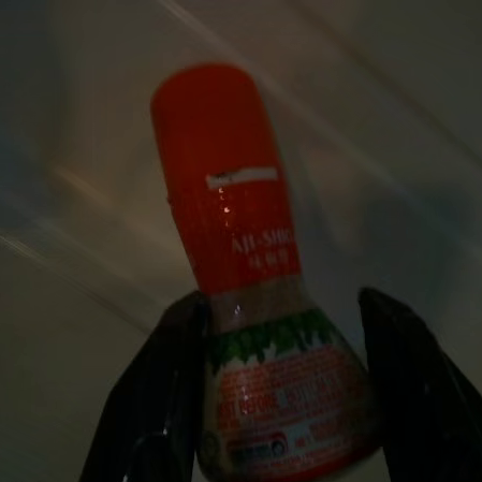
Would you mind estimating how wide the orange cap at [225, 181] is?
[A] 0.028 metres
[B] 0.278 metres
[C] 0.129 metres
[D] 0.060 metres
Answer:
[A]
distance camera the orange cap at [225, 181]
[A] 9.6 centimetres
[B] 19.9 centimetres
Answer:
[A]
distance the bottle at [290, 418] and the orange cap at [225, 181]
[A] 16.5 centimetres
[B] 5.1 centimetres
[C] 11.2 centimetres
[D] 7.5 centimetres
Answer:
[B]
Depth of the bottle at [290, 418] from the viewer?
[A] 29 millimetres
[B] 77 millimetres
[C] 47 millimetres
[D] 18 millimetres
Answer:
[B]
